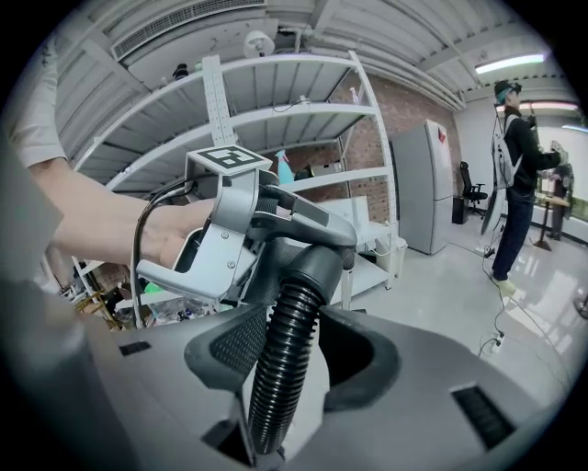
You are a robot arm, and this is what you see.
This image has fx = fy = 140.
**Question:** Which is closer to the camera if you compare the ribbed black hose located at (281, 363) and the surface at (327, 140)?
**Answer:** The ribbed black hose located at (281, 363)

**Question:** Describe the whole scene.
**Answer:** A wide, round-edged view shows a gripper's dark jaws around a ribbed black hose, with a person's arm reaching in from the left beside a grey device that has a black-and-white square marker on top. Behind it are metal shelves and a brick wall. On the right, someone in dark clothes with a light backpack stands on a shiny pale floor.

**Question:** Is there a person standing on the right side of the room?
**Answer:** Yes, there is.

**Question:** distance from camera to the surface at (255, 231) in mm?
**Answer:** 125 mm

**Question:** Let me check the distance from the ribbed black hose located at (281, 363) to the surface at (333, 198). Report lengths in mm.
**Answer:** 1539 mm

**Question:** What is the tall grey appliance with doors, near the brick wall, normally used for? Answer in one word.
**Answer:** Refrigeration

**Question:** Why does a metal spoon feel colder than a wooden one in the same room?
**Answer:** Metal conducts heat away from your hand faster than wood does.

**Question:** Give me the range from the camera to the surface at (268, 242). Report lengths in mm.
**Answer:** 140 mm

